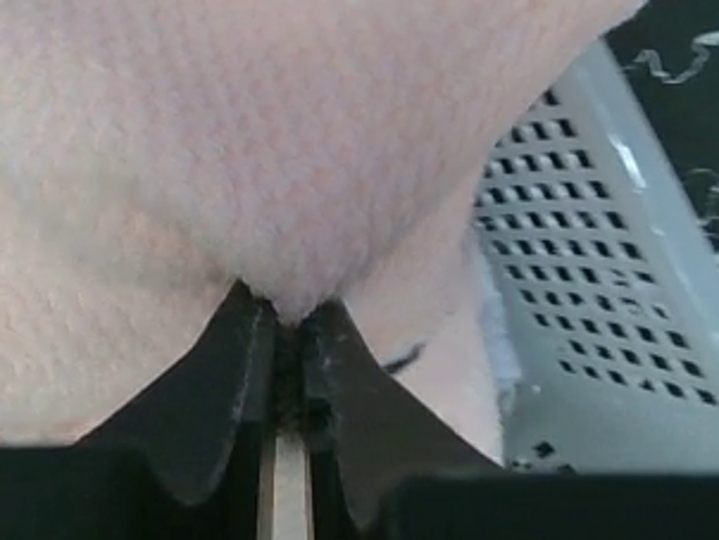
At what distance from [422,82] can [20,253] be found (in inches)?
2.66

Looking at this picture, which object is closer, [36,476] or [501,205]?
[36,476]

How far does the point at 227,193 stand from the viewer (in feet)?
0.438

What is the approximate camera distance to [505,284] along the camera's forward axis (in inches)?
13.67

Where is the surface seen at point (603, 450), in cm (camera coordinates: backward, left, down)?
(-33.9, -8.6, 6.3)

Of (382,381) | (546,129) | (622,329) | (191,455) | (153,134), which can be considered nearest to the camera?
(191,455)

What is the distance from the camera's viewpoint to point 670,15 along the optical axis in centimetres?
36.1

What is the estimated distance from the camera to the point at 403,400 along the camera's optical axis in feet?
0.312

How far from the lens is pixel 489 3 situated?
0.135 meters

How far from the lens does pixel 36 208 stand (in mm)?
139

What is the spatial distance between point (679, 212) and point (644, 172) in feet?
0.054

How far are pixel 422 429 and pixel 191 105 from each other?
6.8cm

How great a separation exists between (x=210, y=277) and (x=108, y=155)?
24mm

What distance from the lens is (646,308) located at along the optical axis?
28.5 centimetres

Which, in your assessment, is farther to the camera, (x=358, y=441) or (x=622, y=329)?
(x=622, y=329)

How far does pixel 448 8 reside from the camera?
13.6cm

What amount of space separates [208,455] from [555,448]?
0.959 feet

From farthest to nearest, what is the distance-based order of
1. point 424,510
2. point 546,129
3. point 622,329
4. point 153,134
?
point 622,329
point 546,129
point 153,134
point 424,510

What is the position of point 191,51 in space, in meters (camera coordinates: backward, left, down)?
(-0.137, 0.025, -0.033)

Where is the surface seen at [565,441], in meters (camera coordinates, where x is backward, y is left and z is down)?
(-0.351, -0.075, 0.062)

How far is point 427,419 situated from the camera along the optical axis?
0.297ft

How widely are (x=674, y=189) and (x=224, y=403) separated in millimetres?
194

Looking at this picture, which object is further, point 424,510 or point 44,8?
point 44,8
